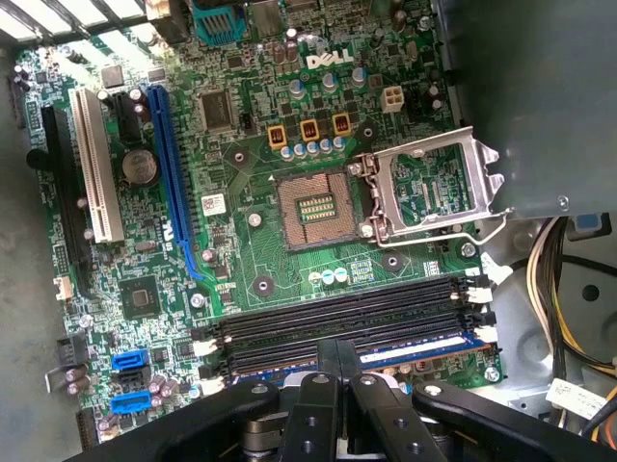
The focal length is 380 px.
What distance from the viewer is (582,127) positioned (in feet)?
0.432

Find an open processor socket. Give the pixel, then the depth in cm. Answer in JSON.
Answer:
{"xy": [313, 204], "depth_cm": 21.7}

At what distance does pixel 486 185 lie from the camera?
0.627ft

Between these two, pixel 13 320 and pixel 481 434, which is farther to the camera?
pixel 13 320

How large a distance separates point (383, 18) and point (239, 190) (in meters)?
0.129

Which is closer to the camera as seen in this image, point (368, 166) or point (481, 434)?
point (481, 434)

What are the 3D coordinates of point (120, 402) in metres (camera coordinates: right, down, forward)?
(-0.108, 0.097, 0.217)

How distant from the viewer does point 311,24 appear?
219 millimetres

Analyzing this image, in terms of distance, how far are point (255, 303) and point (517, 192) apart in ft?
0.485

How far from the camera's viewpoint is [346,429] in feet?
0.369

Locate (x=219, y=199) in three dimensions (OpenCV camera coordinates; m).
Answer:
(-0.052, -0.020, 0.219)

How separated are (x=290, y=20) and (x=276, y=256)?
136mm

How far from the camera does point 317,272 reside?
218 millimetres

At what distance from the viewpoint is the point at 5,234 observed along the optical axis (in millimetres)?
197

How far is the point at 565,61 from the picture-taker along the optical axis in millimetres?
134

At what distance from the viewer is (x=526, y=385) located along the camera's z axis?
8.88 inches

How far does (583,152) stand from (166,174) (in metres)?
0.192

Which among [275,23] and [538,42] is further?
[275,23]
